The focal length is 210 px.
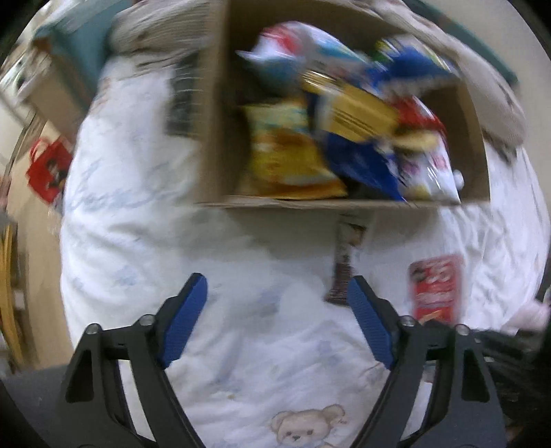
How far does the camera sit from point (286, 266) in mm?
186

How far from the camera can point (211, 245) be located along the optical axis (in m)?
0.182

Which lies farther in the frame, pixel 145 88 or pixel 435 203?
pixel 145 88

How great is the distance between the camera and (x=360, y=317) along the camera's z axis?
0.294 feet

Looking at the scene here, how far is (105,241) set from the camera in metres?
0.171

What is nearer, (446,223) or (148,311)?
(148,311)

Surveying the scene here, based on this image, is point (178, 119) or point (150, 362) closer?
point (150, 362)

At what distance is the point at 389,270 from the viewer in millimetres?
192

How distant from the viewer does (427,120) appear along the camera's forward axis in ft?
0.510

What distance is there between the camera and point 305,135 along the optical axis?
0.143 m

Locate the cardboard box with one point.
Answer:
[220, 138]

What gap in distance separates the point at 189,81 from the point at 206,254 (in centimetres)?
19.4

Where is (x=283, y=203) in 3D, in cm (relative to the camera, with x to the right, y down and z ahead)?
(0.3, -0.9, 11.1)

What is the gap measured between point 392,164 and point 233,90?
174 mm

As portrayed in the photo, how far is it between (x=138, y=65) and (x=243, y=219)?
0.398 meters

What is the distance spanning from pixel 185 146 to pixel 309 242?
17.3 centimetres

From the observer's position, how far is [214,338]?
0.157m

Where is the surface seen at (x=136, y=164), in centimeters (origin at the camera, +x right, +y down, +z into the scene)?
(-16.6, -6.7, 20.5)

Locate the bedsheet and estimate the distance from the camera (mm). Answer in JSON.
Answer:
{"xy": [145, 248], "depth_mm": 174}
